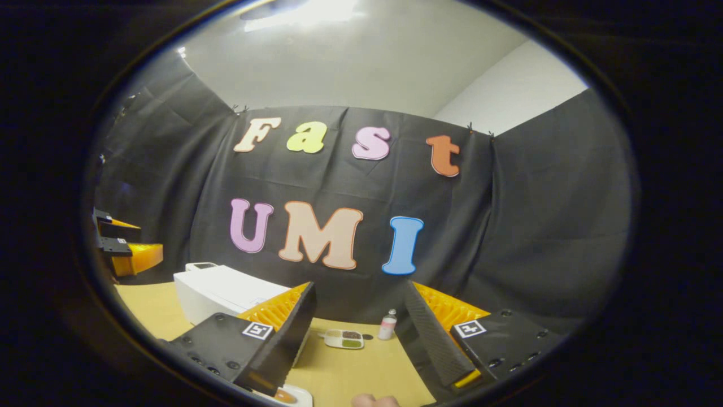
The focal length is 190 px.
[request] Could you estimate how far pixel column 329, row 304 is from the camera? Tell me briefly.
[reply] Roughly 75.3cm from the viewpoint.
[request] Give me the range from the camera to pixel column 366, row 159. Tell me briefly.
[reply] About 90.4cm from the camera.
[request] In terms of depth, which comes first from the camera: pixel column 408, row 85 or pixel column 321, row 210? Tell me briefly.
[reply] Pixel column 321, row 210, it seems.
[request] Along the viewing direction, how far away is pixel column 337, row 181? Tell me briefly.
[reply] It's 87.1cm away.
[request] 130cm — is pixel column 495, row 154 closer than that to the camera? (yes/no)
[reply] Yes
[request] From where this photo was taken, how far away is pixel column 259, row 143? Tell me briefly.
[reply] Depth: 92.2cm.
